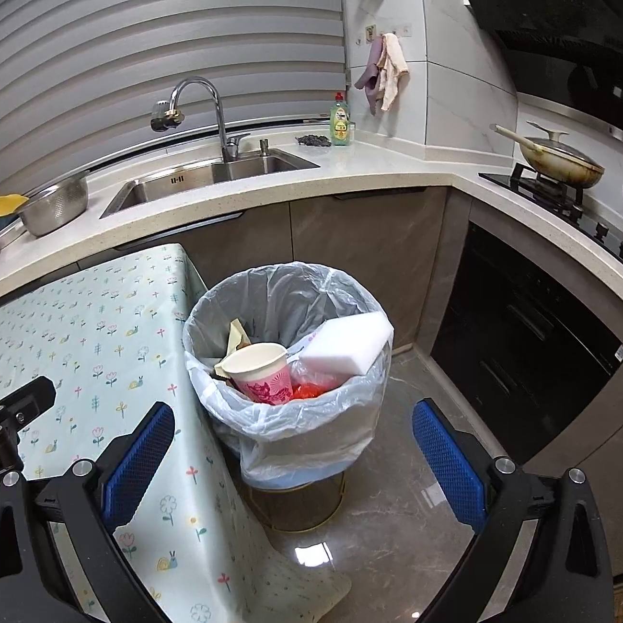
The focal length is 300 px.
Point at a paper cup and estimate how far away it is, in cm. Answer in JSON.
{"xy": [259, 368], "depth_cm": 32.4}
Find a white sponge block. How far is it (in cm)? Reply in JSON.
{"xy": [346, 344], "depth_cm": 31.5}
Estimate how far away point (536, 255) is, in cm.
53.7
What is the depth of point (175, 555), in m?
0.163
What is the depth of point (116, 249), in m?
0.539
